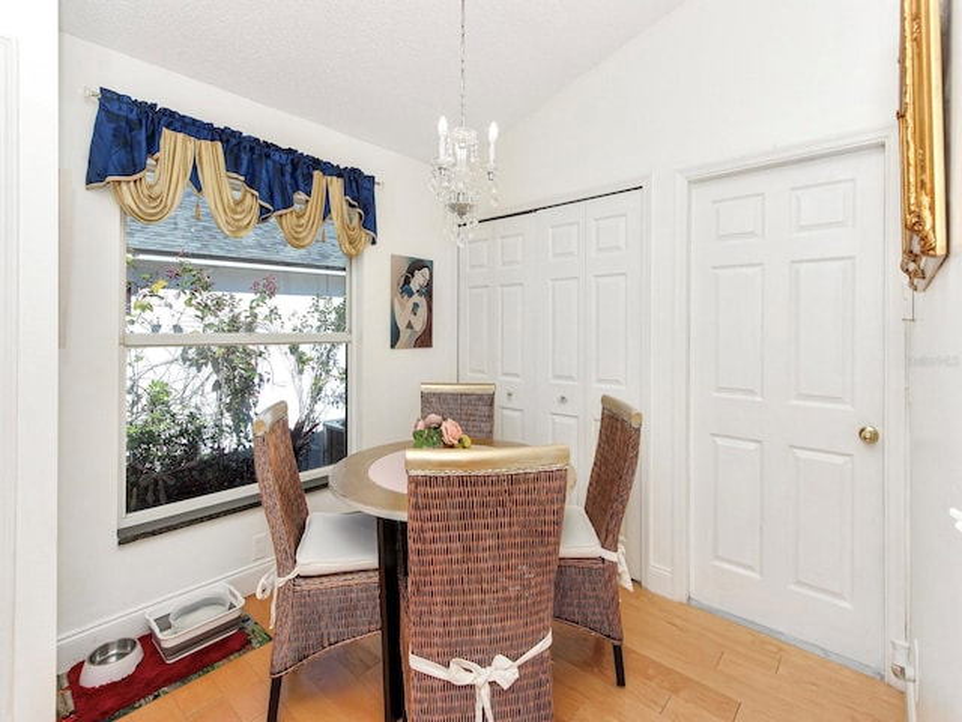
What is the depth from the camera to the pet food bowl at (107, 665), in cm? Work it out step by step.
Edge pixels: (79, 673), (143, 652)
True size across the line of sight ≈ 25.8 cm
Apparent size = √((143 − 79)² + (673 − 652)²) = 67 px
Focal length ≈ 470 px
Depth = focal length × true size ÷ apparent size = 470 × 25.8 ÷ 67 = 181.0 cm
